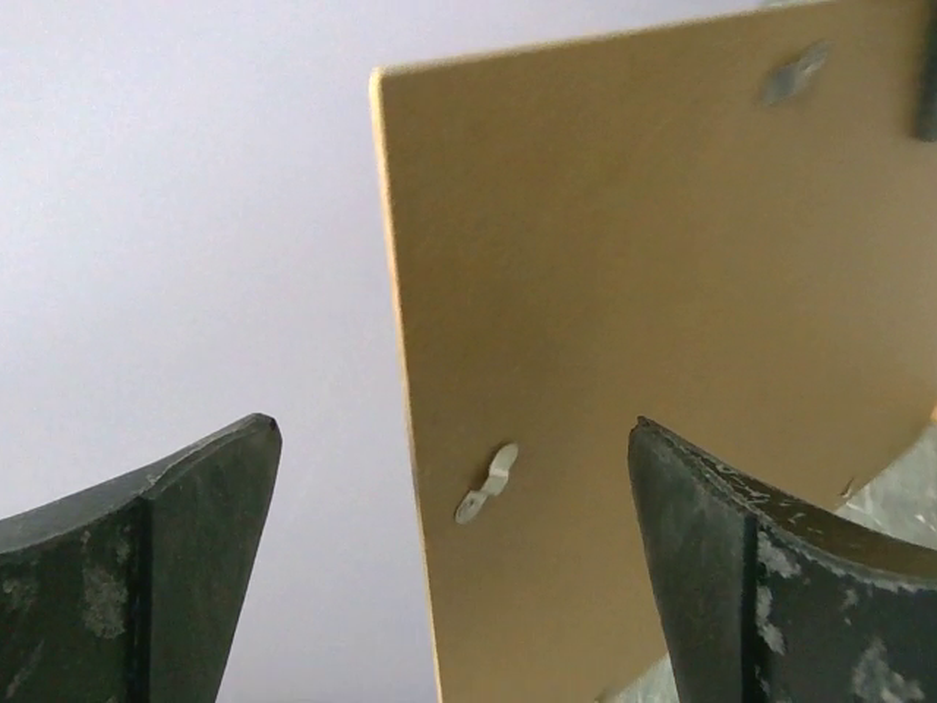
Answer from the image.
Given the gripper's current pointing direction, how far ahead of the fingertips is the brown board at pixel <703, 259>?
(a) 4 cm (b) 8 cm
a
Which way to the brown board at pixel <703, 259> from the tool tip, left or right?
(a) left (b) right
b
